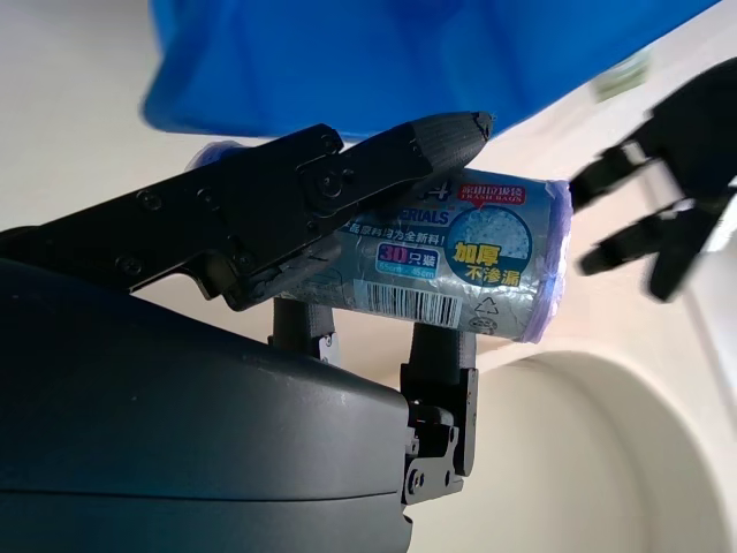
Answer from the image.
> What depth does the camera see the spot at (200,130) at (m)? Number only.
0.133
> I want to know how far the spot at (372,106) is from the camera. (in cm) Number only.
18.7
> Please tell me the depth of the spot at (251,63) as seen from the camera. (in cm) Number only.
14.5
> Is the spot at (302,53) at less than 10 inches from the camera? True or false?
true
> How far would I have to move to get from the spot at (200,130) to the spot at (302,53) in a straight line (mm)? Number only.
55
